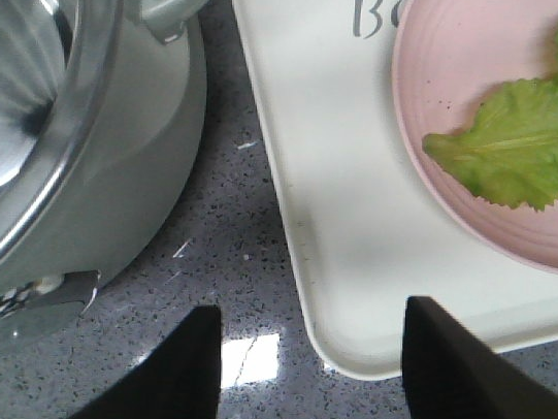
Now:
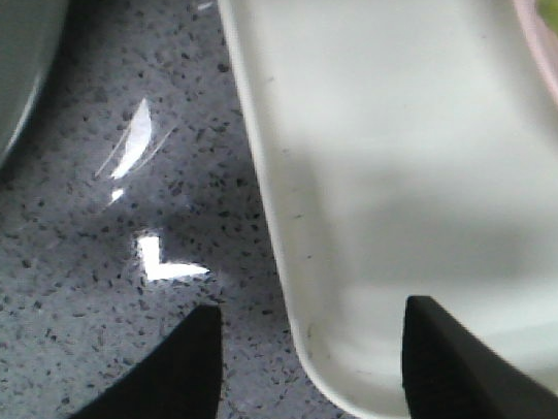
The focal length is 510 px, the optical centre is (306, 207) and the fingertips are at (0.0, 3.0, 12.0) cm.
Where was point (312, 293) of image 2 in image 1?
[316, 304]
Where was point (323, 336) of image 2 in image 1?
[322, 330]
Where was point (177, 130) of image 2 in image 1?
[240, 213]
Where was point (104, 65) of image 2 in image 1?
[203, 180]
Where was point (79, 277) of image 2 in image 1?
[181, 298]
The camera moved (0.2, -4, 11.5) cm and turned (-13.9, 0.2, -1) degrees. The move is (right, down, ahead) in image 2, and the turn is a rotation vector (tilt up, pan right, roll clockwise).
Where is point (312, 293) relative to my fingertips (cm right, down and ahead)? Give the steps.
Match in image 1: (316, 304)
Lens distortion: small
Without the rotation = (316, 304) rotated by (13.9, -0.2, 1) degrees = (313, 179)
Parallax in y = 179 - 293 = -114 px
Pixels from centre = 179 - 207 = -28 px
Depth = (focal length · move down - pixels from centre · move ahead) / parallax = (510 · (-4) - (-28) · 11.5) / (-114) = (-2040 - (-322)) / (-114) = -1718 / (-114) = 15.1 cm
Right of the camera = (x - centre x) · depth / focal length = (312 - 306) · 15.1 / 510 = 0.2 cm
Down from the camera = (y - centre y) · depth / focal length = (293 - 207) · 15.1 / 510 = 2.5 cm
Offset = (right, down, depth) - fingertips = (0.2, 2.5, 15.1) - (0.0, 3.0, 12.0) = (0.2, -0.5, 3.1) cm
Is that point where the fingertips would close? no
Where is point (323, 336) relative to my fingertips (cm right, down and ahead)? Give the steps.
Match in image 1: (322, 330)
Lens distortion: small
Without the rotation = (322, 330) rotated by (13.9, -0.2, 1) degrees = (319, 204)
Parallax in y = 204 - 336 = -132 px
Pixels from centre = 204 - 207 = -3 px
Depth = (focal length · move down - pixels from centre · move ahead) / parallax = (510 · (-4) - (-3) · 11.5) / (-132) = (-2040 - (-34.5)) / (-132) = -2005.5 / (-132) = 15.2 cm
Right of the camera = (x - centre x) · depth / focal length = (323 - 306) · 15.2 / 510 = 0.5 cm
Down from the camera = (y - centre y) · depth / focal length = (336 - 207) · 15.2 / 510 = 3.8 cm
Offset = (right, down, depth) - fingertips = (0.5, 3.8, 15.2) - (0.0, 3.0, 12.0) = (0.5, 0.8, 3.2) cm
Is that point where the fingertips would close? no
